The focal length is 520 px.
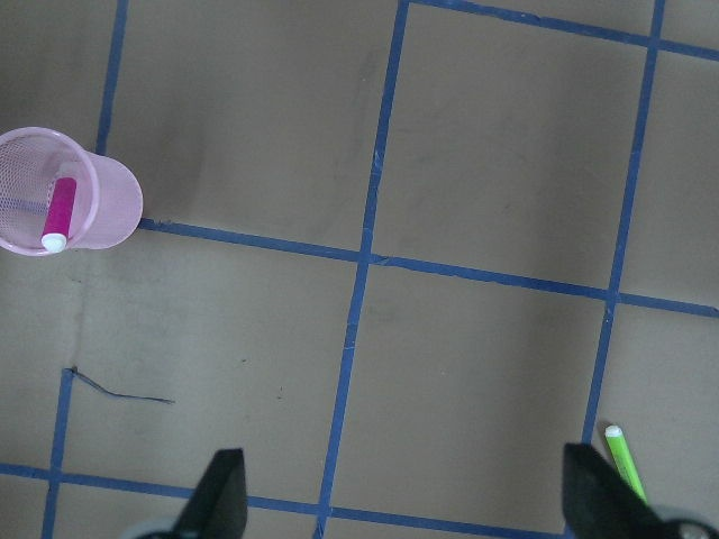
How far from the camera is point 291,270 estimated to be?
1.550 feet

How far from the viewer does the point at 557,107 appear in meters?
0.480

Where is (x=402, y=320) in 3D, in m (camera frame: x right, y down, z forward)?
(0.034, 0.051, 0.481)

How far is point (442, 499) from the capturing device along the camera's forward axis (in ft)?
1.612

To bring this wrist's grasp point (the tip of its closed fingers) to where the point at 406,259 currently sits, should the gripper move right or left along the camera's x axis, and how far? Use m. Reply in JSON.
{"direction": "right", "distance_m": 0.026}

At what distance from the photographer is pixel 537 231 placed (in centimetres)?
48.5

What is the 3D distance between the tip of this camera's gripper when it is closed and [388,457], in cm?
34.8

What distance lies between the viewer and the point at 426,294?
18.94 inches

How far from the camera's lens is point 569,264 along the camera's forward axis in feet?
1.602

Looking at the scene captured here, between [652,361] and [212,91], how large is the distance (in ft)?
1.577

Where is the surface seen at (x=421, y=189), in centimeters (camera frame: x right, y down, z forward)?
(5.1, -7.0, 47.6)

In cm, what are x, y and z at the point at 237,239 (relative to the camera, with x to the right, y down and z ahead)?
(-11.6, -2.4, 46.8)

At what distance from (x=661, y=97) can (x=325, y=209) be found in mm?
332

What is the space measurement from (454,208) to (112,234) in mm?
292

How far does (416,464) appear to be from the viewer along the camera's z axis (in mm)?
488

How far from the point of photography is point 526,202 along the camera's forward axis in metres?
0.483

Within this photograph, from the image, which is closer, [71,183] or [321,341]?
[71,183]

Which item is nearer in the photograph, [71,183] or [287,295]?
[71,183]

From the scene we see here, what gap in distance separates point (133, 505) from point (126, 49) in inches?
16.13

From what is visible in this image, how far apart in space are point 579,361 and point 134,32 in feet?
1.652

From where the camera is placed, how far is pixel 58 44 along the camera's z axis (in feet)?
1.476

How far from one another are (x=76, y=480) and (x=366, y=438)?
266 millimetres

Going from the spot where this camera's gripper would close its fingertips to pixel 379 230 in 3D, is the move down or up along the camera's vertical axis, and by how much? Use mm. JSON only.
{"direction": "up", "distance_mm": 92}

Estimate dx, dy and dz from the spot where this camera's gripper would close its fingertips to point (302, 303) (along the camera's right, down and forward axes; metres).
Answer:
(-0.069, -0.025, 0.315)

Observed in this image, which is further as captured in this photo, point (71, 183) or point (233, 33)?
point (233, 33)
